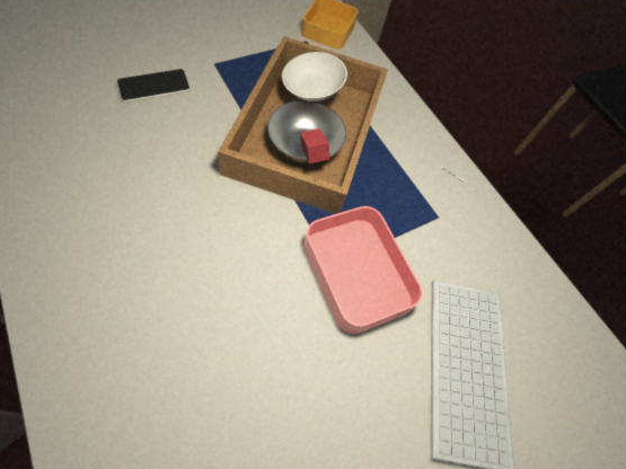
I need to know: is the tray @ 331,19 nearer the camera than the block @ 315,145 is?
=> No.
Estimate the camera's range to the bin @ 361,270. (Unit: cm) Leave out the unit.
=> 78.3
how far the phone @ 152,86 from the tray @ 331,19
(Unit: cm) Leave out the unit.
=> 53.4
